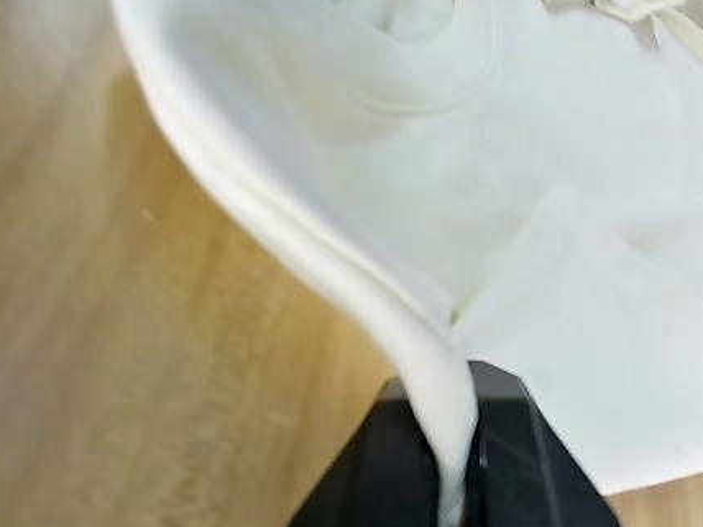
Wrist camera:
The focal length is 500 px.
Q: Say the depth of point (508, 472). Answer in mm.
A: 57
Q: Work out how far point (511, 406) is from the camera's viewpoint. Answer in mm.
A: 66
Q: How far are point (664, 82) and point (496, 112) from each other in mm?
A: 159
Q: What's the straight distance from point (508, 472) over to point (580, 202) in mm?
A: 179
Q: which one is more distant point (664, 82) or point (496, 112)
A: point (664, 82)
